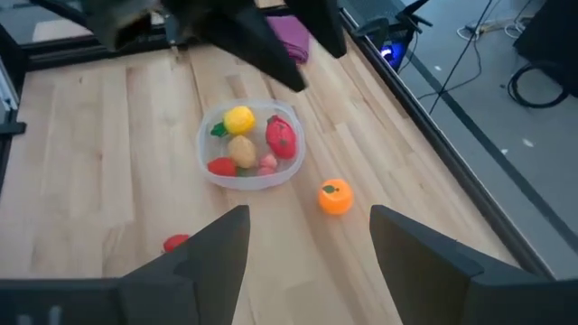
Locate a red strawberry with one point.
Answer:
(176,243)

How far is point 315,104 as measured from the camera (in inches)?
23.31

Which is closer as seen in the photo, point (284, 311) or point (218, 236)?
point (218, 236)

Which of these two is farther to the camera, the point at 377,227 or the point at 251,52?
the point at 251,52

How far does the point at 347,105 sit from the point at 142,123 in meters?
0.400

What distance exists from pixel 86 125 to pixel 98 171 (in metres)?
0.117

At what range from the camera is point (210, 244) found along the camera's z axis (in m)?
0.072

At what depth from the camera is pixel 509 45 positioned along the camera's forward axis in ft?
6.989

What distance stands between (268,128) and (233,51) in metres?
0.322

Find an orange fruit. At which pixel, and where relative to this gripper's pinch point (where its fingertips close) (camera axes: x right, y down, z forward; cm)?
(336, 196), offset (6.3, 2.9, 32.2)

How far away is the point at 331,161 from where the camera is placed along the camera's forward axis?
518mm

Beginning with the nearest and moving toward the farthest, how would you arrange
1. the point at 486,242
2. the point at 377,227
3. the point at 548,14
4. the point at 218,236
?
the point at 218,236 < the point at 377,227 < the point at 486,242 < the point at 548,14

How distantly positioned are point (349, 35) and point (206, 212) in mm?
550

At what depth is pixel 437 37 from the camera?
7.074ft

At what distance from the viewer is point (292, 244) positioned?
1.434 feet

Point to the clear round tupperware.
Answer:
(248, 143)

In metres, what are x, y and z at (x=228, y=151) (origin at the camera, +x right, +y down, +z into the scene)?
(-0.104, -0.023, 0.520)

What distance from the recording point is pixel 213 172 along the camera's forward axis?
1.531 feet

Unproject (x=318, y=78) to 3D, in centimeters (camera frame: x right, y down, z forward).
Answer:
(6.9, -18.7, 63.5)

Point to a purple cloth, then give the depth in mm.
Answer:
(293, 36), 658 mm

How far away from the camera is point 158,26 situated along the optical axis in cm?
68.4
